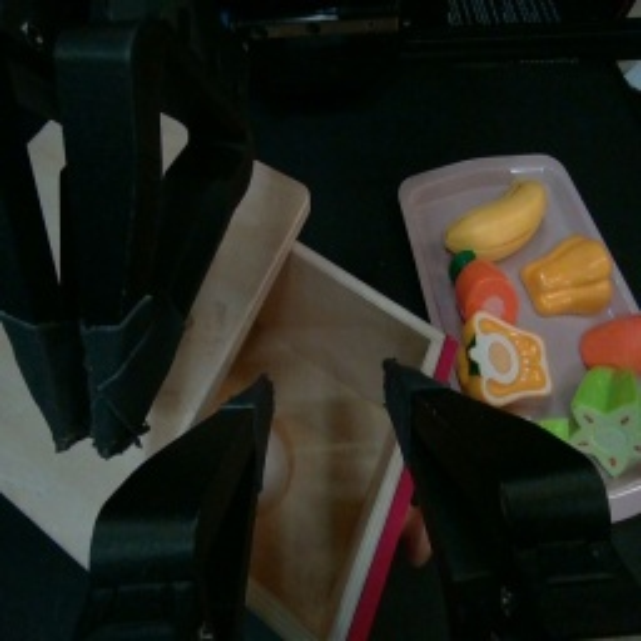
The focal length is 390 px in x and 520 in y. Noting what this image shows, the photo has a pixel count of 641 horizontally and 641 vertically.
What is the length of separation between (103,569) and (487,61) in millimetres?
518

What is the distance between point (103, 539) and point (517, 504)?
0.245 ft

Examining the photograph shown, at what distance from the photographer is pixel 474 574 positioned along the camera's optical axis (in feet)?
0.330

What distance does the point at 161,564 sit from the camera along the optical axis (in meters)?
0.069

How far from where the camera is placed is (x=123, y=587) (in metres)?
0.069

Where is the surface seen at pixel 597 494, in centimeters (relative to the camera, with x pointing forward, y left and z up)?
(7.2, -5.1, -2.4)

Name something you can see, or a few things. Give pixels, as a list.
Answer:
- pink tray [431, 196]
- orange pepper [574, 274]
- banana [499, 219]
- open wooden box [314, 376]

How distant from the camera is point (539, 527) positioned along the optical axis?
7.1 centimetres

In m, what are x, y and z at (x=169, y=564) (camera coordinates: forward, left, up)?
(0.069, 0.027, -0.032)

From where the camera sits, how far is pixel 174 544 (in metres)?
0.069

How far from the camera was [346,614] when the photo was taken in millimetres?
138

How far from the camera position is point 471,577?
0.329 ft

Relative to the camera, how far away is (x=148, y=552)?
0.226 ft

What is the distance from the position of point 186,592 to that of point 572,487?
0.235 ft
